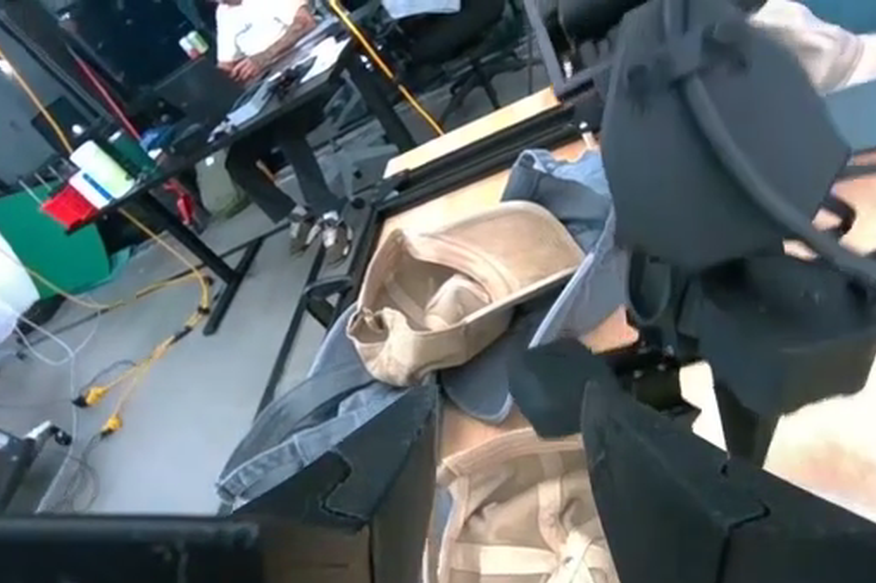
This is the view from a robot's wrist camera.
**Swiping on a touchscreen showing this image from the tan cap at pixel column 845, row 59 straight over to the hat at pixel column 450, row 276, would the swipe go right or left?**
left

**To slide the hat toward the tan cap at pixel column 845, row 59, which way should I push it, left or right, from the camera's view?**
right

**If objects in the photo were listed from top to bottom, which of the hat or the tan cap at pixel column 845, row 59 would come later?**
the hat

